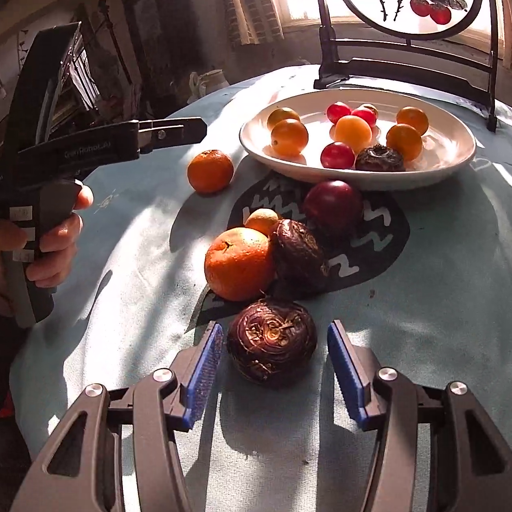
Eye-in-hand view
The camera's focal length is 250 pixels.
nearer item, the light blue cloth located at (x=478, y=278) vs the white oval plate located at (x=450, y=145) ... light blue cloth
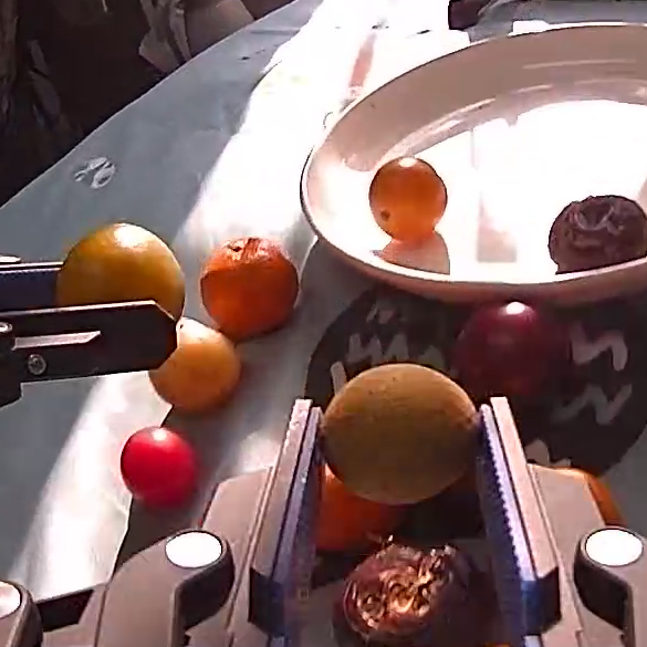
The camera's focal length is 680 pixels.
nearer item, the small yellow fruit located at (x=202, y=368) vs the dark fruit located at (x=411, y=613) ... dark fruit
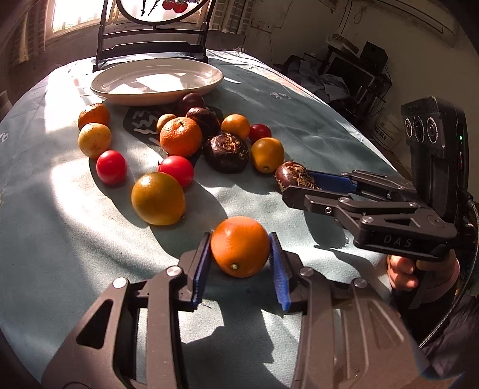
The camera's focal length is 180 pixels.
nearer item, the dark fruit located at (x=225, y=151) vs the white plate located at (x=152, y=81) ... dark fruit
